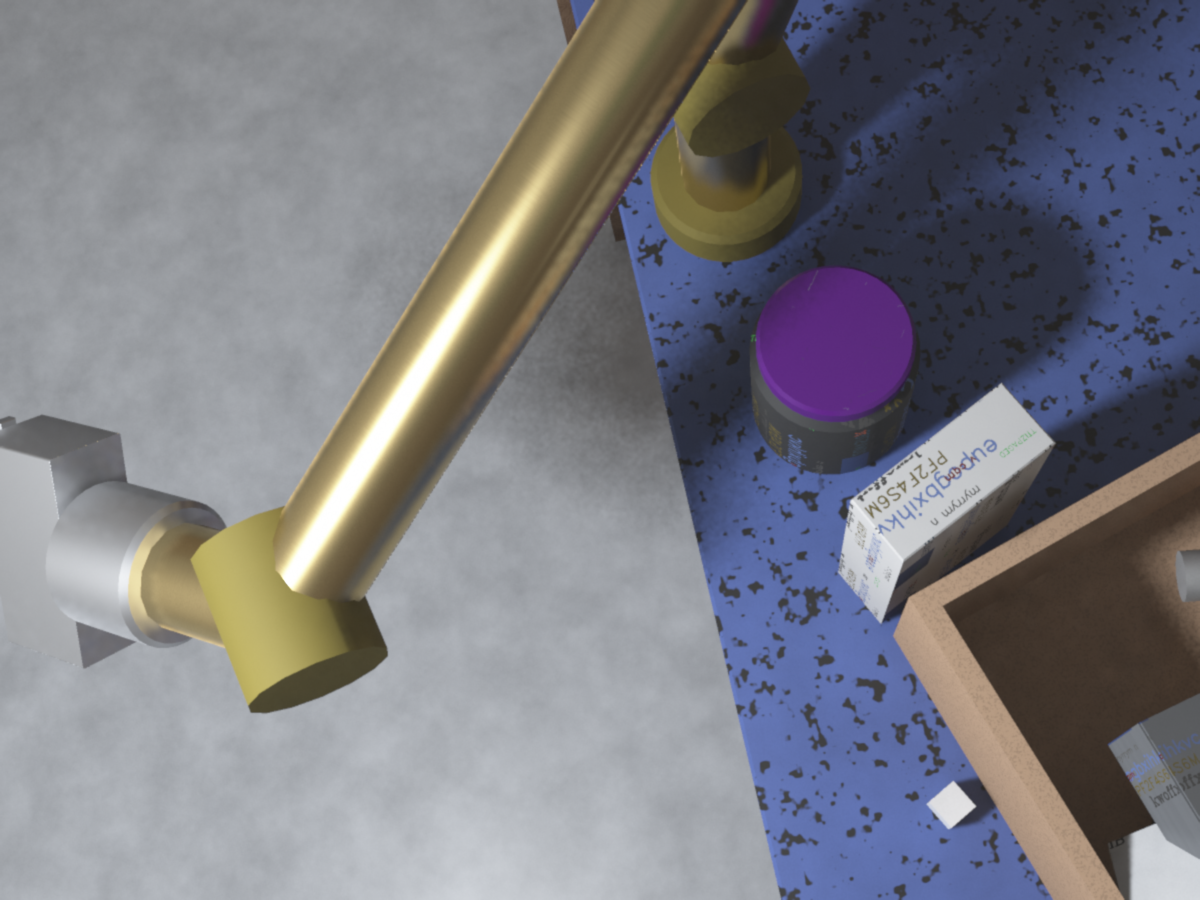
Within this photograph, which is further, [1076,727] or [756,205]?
[756,205]

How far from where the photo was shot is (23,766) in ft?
5.666

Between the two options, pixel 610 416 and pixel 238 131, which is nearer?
pixel 610 416

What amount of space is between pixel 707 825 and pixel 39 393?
85.2 centimetres

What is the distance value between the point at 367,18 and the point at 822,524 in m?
1.165

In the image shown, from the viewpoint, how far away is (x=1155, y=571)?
92.3 centimetres

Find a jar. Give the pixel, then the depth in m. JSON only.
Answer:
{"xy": [833, 369], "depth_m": 0.857}

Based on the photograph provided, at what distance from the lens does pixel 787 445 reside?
36.31 inches

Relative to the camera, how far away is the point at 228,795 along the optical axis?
169.8cm

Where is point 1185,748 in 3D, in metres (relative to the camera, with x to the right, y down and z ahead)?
(0.267, 0.136, 0.770)

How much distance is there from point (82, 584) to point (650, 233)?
0.399m

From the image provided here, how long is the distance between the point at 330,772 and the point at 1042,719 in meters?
0.951

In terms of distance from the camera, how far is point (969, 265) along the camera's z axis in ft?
3.226

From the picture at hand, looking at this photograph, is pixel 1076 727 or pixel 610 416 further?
pixel 610 416

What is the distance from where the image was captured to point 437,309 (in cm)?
69.7

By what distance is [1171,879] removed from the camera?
2.514 feet

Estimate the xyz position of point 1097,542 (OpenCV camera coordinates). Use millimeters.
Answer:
(272, 51, 925)

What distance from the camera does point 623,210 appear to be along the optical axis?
1014 millimetres
